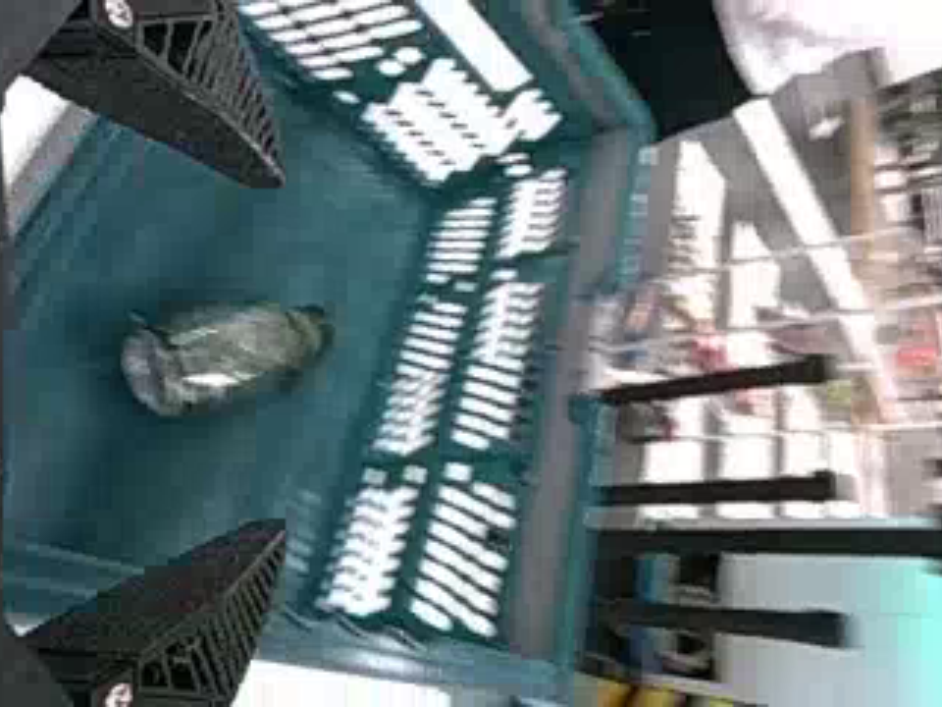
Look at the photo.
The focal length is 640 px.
The bottle has a width of 5.9 cm.
